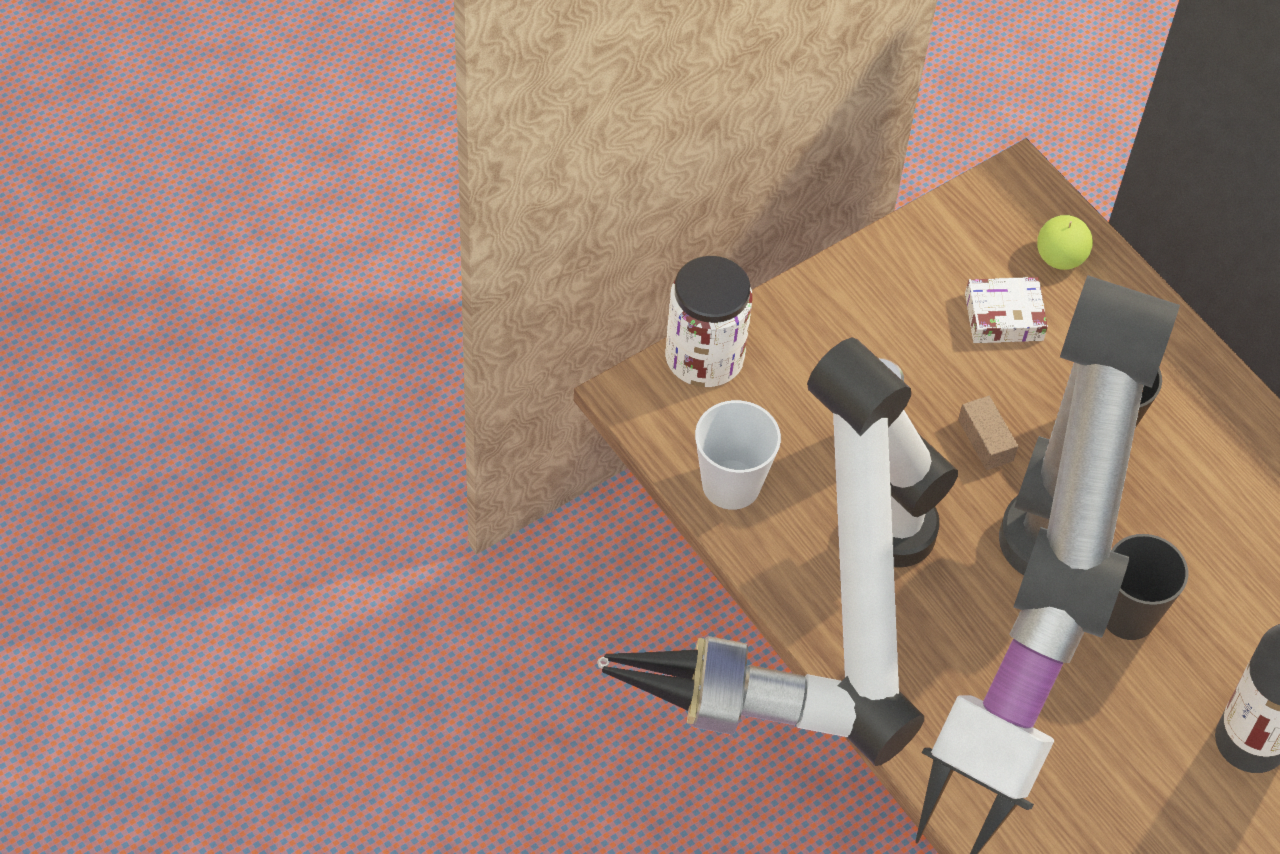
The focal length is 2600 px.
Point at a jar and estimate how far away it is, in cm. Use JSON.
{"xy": [708, 321], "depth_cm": 281.2}
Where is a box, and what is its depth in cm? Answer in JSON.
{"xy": [988, 432], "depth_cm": 286.3}
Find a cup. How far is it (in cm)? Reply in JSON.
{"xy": [1146, 585], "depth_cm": 277.6}
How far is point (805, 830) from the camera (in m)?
3.338
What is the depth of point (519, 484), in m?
3.462
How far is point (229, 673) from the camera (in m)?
3.425
